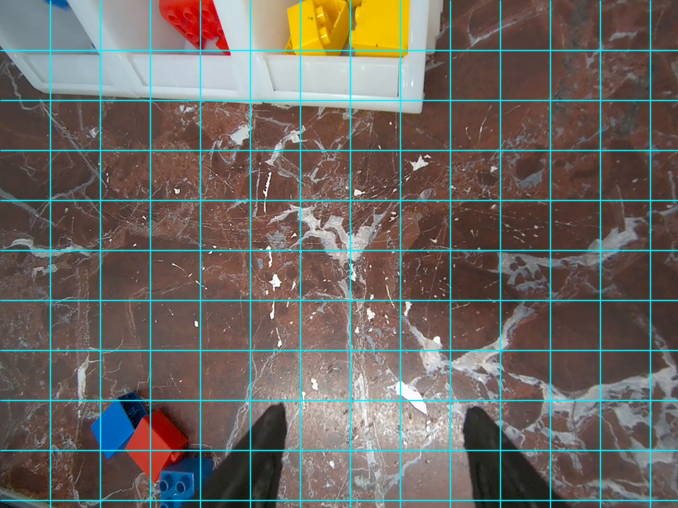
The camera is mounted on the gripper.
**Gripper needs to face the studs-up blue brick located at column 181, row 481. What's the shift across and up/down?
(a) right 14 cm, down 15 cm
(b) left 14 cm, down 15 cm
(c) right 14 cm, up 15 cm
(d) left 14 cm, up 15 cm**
b

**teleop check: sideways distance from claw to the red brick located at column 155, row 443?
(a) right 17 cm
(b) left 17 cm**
b

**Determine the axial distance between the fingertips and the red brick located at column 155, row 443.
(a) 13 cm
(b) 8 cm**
b

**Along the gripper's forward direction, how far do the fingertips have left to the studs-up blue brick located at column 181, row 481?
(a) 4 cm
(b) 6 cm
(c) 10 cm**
b

